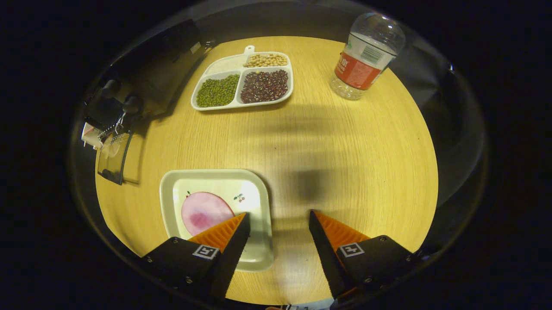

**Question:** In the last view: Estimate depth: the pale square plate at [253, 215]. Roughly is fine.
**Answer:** Roughly 14 cm

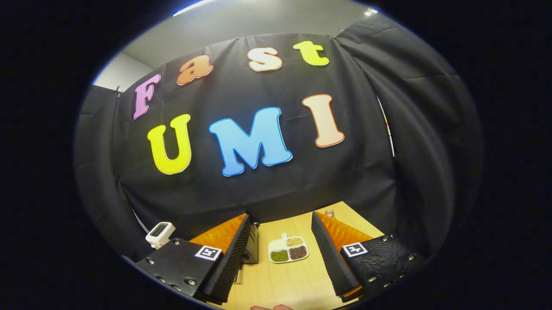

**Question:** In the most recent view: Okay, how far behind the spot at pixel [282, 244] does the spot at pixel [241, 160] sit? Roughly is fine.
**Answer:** Roughly 17 cm

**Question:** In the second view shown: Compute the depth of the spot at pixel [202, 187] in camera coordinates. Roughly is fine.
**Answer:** Roughly 63 cm

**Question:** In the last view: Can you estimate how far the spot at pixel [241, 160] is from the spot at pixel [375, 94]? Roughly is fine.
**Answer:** Roughly 89 cm

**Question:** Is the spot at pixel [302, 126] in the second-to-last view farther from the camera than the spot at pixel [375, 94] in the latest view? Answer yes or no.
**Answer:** No

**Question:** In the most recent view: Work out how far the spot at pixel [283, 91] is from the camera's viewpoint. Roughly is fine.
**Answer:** Roughly 61 cm

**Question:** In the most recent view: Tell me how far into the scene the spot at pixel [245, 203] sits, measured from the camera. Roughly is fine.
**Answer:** Roughly 67 cm

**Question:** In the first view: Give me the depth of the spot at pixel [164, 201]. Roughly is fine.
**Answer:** Roughly 14 cm

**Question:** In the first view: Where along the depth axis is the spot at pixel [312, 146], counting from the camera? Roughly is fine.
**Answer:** Roughly 16 cm

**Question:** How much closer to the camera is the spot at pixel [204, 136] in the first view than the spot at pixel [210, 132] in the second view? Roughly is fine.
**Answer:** 43 cm

